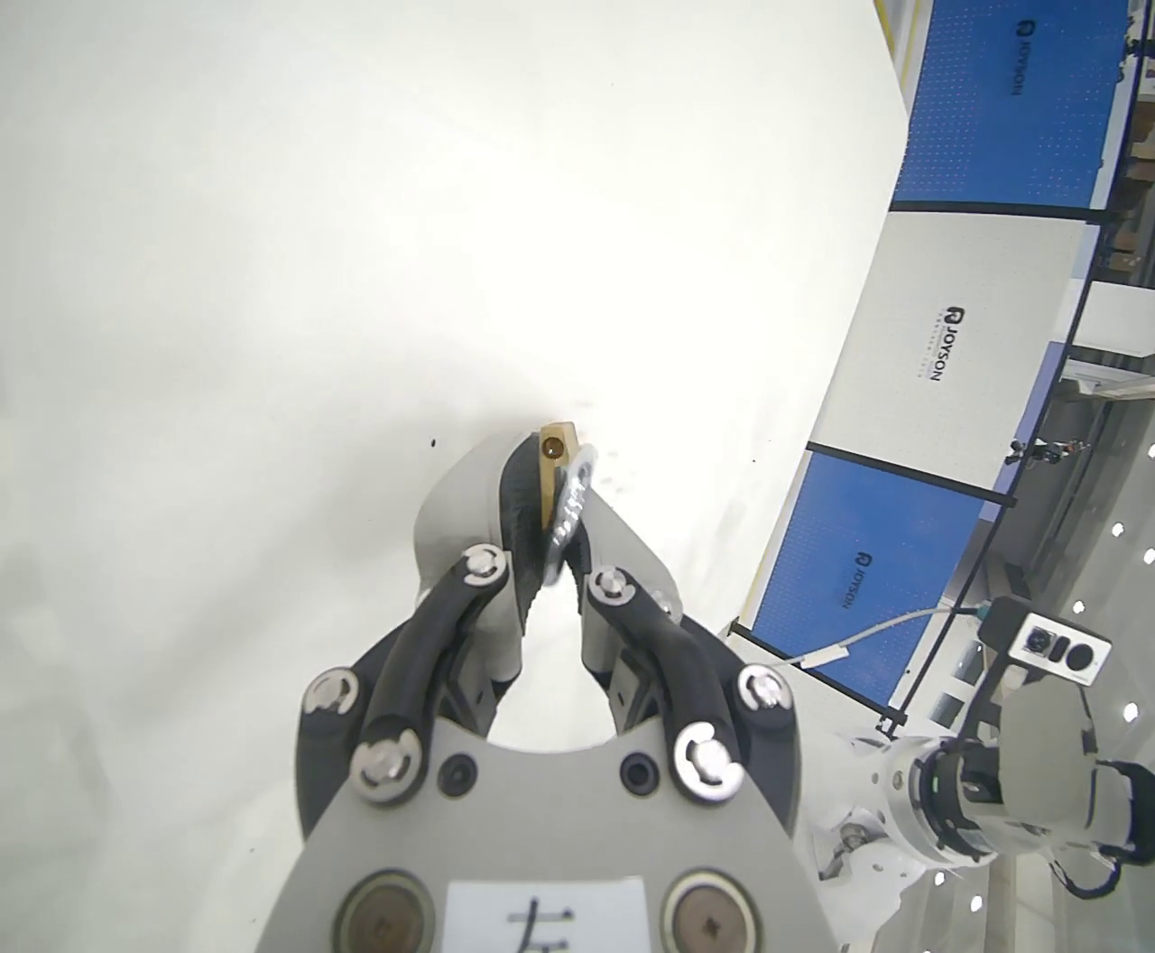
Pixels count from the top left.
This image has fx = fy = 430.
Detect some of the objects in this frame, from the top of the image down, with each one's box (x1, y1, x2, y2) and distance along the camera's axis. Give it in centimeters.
white partition panel: [813, 212, 1084, 487], 197.9 cm
blue partition panel: [752, 453, 982, 704], 237.3 cm

